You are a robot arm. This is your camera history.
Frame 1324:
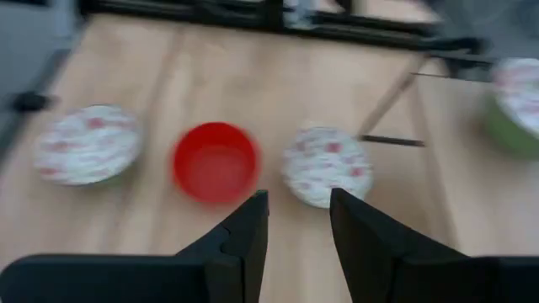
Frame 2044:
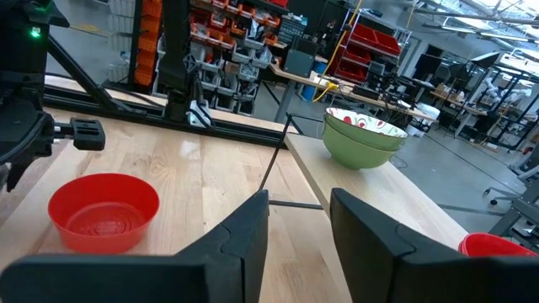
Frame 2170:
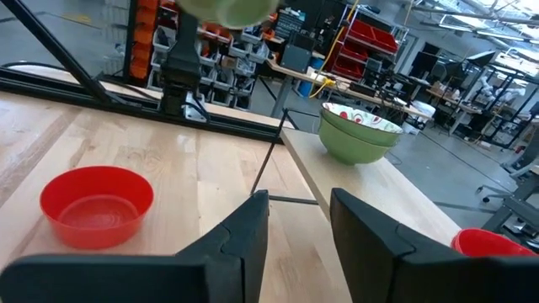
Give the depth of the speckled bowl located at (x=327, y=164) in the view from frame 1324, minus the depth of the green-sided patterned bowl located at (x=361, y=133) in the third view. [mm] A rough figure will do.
78
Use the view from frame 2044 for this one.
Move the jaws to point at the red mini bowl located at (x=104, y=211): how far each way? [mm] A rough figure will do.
244 to the left; 152 down
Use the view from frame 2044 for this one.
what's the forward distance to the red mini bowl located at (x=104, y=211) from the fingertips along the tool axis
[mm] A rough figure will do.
224
